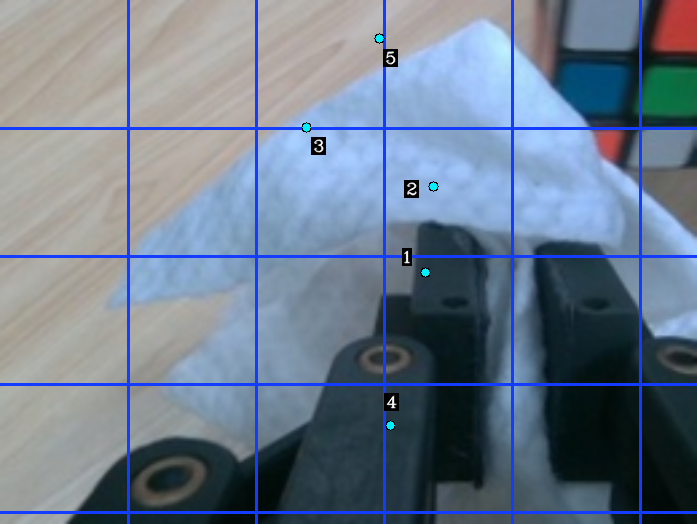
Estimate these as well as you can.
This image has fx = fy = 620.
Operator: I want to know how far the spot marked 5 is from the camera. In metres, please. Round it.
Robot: around 0.25 m
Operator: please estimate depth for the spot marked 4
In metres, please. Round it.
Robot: around 0.06 m
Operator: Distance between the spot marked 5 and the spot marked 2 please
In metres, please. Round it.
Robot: around 0.17 m
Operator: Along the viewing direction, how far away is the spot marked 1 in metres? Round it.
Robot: around 0.09 m
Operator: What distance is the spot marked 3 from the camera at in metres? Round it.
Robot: around 0.11 m
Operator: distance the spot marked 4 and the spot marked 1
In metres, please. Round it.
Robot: around 0.03 m
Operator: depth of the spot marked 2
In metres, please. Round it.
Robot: around 0.10 m
